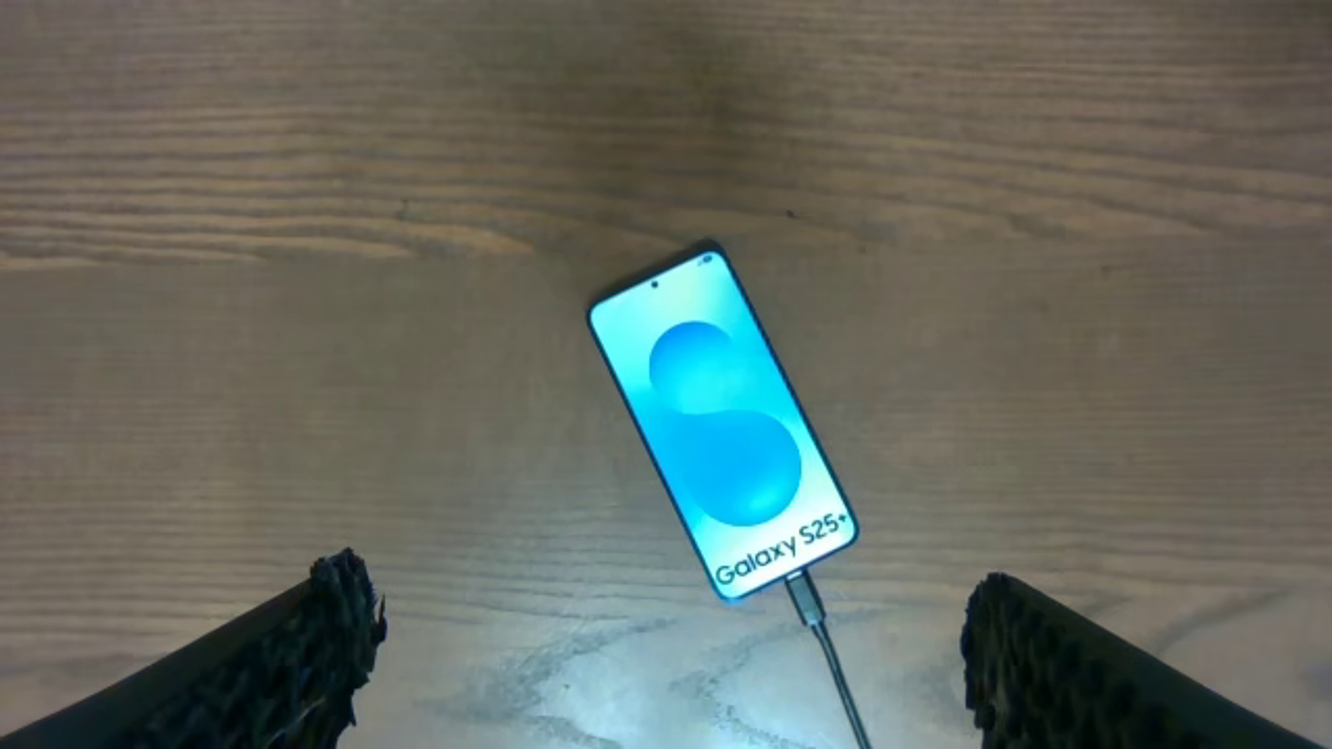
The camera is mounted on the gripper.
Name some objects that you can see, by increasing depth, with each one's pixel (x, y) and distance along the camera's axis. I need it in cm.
1. smartphone: [752, 487], 32.1 cm
2. black charging cable: [802, 591], 32.1 cm

